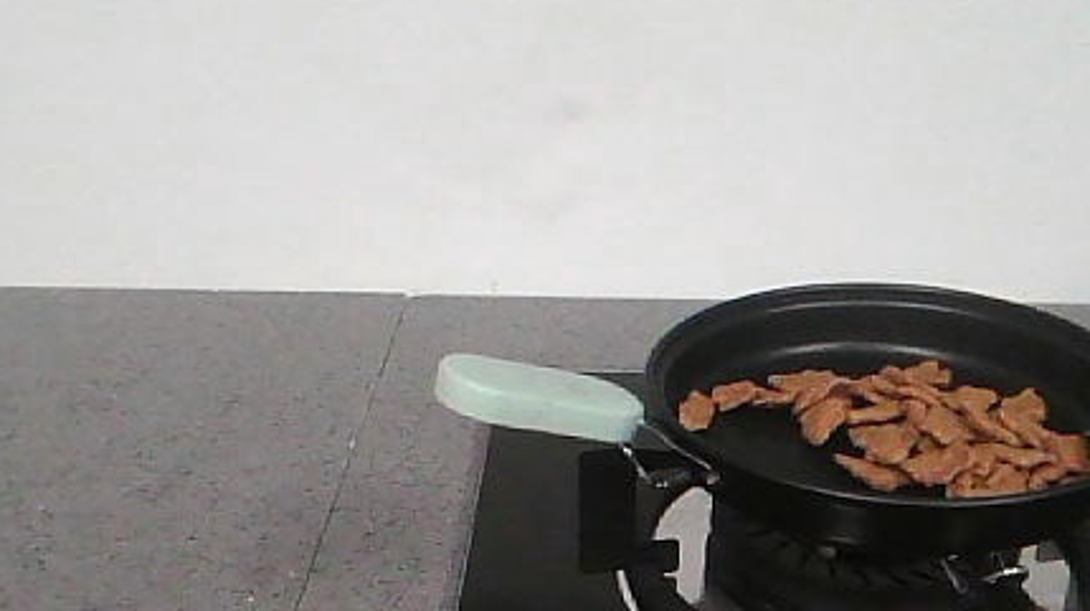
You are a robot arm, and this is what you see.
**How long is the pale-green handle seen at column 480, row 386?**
2.4 in.

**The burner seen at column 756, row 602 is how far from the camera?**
16.8 in.

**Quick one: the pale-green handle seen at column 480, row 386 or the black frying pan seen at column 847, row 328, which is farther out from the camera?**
The black frying pan.

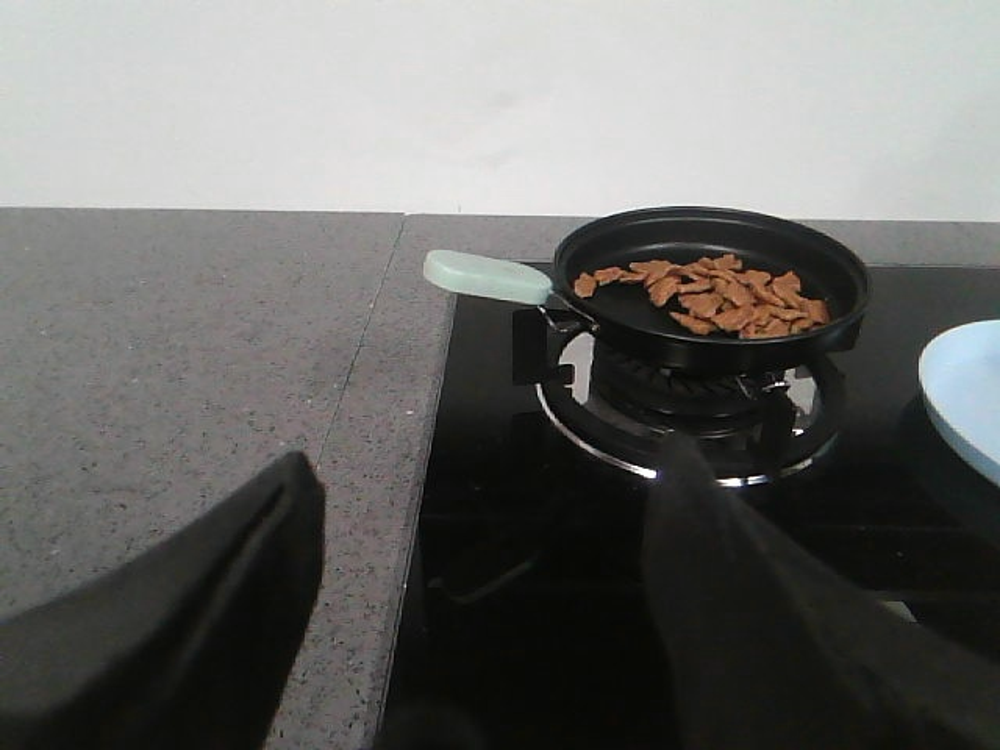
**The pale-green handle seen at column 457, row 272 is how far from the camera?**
13.7 in.

